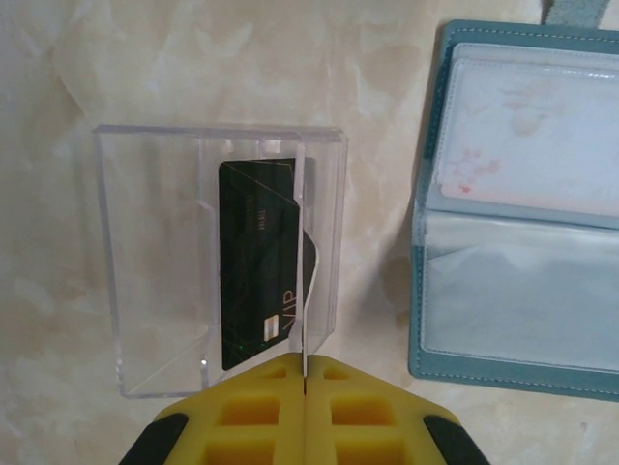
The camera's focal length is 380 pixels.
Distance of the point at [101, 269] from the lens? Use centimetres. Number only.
20.3

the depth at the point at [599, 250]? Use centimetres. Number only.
17.2

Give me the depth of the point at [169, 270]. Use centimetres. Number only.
20.0

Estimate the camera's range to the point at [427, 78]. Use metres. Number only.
0.167

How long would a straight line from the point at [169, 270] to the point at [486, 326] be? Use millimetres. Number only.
155

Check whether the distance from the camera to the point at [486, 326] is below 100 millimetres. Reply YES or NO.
NO

